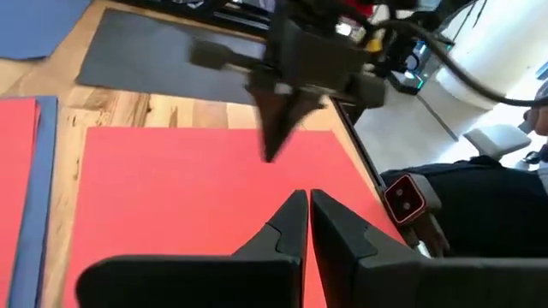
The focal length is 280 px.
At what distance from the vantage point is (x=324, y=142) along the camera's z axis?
1.299 feet

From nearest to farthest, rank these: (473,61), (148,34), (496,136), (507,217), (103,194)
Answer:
1. (103,194)
2. (148,34)
3. (507,217)
4. (496,136)
5. (473,61)

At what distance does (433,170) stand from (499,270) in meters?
0.808

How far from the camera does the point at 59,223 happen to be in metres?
0.214

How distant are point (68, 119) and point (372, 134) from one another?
183.3 cm

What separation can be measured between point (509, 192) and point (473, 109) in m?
2.790

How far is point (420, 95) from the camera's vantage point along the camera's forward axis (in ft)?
8.715

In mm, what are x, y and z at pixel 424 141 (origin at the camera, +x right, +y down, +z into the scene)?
(1100, -117, 2052)

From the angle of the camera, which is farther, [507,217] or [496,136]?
[496,136]

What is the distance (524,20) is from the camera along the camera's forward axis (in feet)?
7.176

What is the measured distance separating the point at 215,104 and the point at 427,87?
3.059 metres

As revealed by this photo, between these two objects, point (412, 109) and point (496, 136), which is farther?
point (412, 109)

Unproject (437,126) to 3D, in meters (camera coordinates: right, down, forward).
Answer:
(1.354, -0.261, 2.308)

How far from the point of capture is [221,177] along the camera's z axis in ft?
0.968

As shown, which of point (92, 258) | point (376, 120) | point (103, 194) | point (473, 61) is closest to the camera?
point (92, 258)

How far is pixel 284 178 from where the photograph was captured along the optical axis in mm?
323

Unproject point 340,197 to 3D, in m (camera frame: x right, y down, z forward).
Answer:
(0.076, 0.048, 0.330)

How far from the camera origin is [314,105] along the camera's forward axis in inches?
10.16

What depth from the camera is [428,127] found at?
2.242 meters

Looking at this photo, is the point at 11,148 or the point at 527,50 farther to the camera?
the point at 527,50

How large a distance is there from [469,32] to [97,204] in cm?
321.2

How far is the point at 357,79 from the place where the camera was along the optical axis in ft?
0.832

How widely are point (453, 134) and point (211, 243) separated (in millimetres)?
2571
